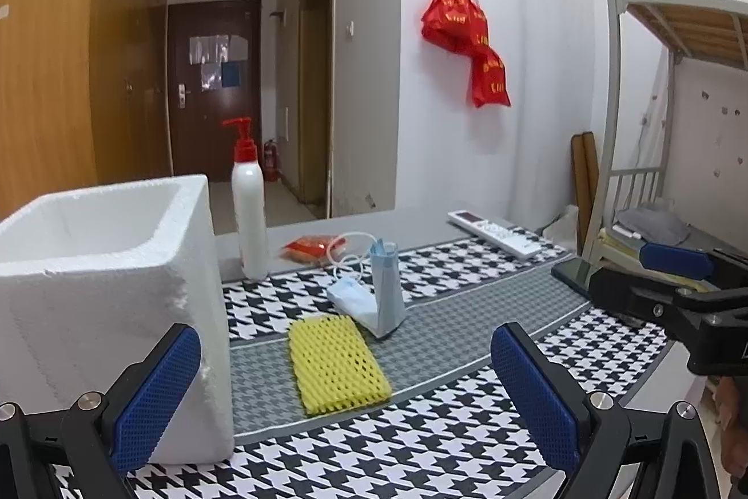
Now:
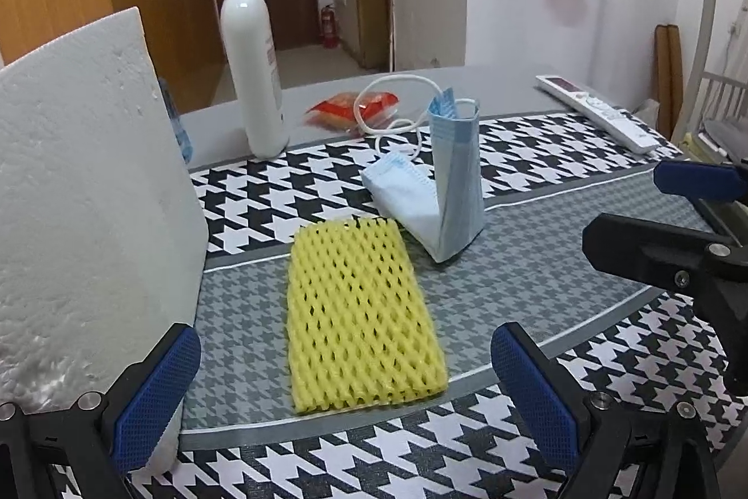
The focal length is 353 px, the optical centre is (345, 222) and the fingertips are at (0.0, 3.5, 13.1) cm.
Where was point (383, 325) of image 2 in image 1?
[351, 367]
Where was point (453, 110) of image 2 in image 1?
[383, 250]
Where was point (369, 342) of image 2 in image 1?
[345, 376]
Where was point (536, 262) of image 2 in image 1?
[440, 334]
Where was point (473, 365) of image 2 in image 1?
[405, 387]
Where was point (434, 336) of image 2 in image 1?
[380, 371]
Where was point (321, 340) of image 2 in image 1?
[317, 376]
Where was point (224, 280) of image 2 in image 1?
[245, 353]
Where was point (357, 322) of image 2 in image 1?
[336, 366]
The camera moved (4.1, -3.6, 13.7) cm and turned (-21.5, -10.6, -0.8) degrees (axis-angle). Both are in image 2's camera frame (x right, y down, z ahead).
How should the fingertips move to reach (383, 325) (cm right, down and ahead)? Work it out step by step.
Match in image 1: (351, 367)
Lens distortion: too large to triangulate
Depth by eye ≈ 16.1 cm
Right of the camera ≈ 1.8 cm
Down from the camera ≈ 4.9 cm
Offset = (right, down, depth) - fingertips = (1.8, 4.9, 16.1) - (0.0, 3.5, 13.1) = (1.8, 1.4, 3.0) cm
Would closing now pinch that exact spot? no
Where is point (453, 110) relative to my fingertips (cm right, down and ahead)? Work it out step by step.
Match in image 1: (383, 250)
Lens distortion: small
Corrected for the turn = (383, 250) rotated by (21.5, 10.6, 0.8) degrees = (456, 113)
Disparity in x = 456 - 453 = 3 px, too small to triangulate
Depth by eye ≈ 15.5 cm
Right of the camera ≈ 5.1 cm
Down from the camera ≈ -5.3 cm
Offset = (right, down, depth) - fingertips = (5.1, -5.3, 15.5) - (0.0, 3.5, 13.1) = (5.1, -8.8, 2.4) cm
Would closing now pinch that exact spot? no
